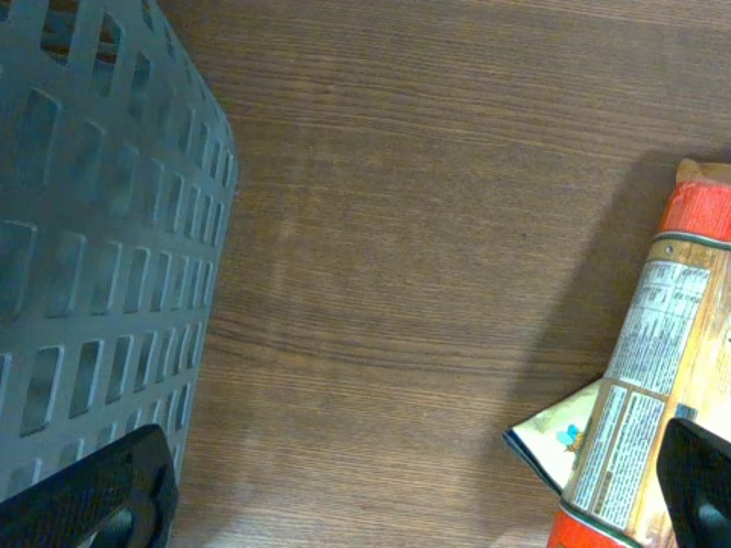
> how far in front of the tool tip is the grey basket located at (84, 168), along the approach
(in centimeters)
8.8cm ahead.
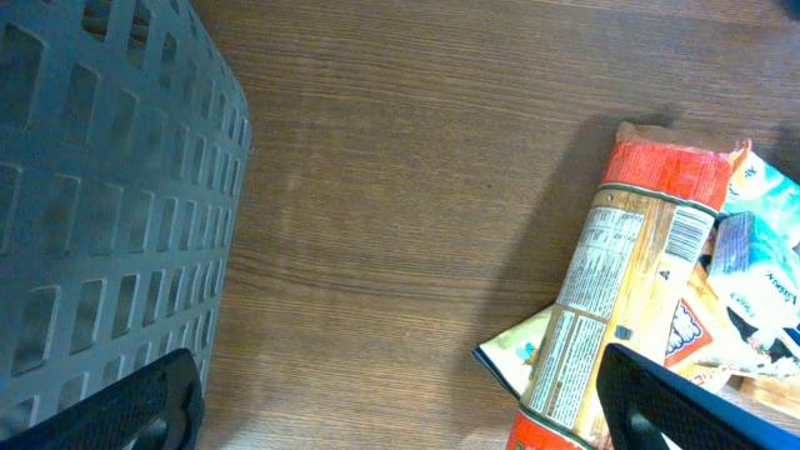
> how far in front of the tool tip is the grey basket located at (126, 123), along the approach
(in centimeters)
9.6cm ahead.
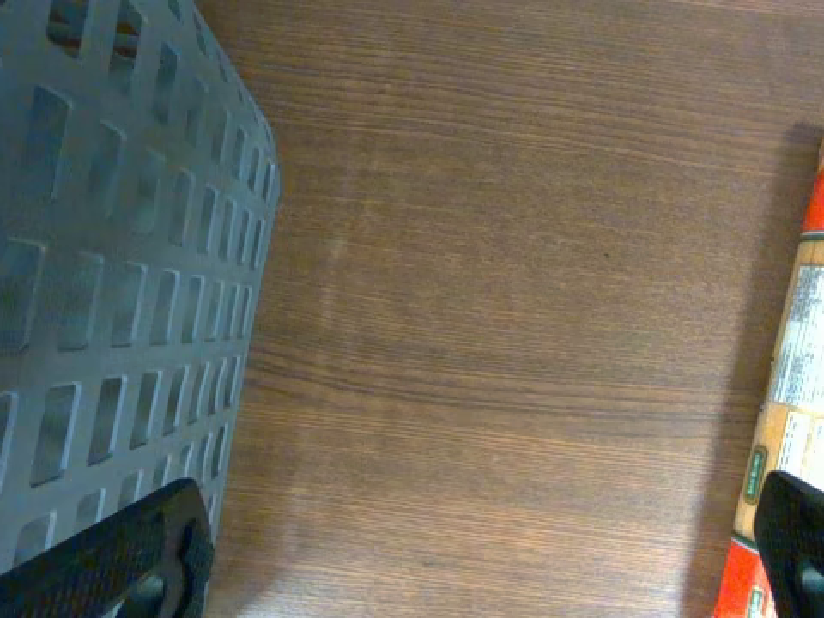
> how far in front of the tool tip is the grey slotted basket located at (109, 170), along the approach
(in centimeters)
10.8cm ahead.
